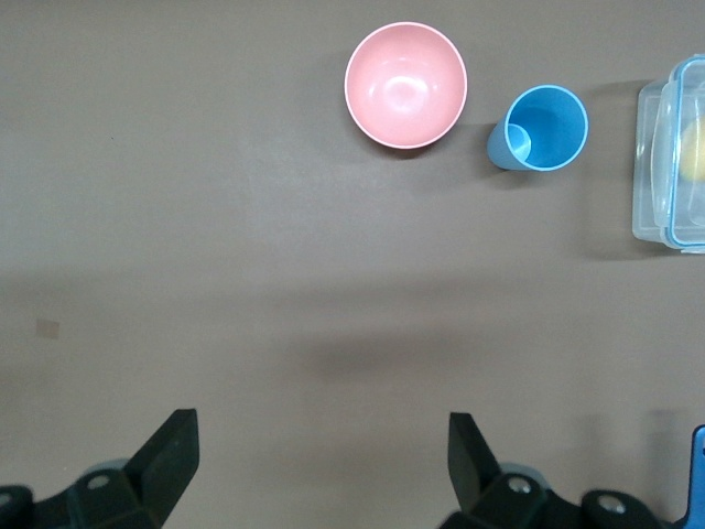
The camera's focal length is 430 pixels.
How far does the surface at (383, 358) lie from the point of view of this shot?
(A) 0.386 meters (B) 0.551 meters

(B)

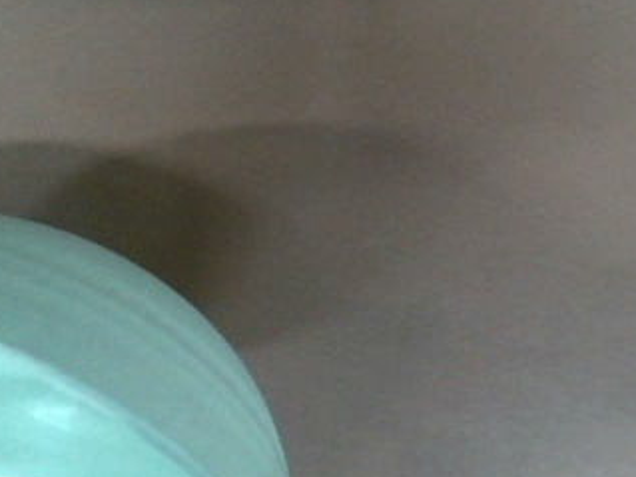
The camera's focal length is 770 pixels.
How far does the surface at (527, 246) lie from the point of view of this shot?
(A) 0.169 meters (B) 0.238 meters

(A)

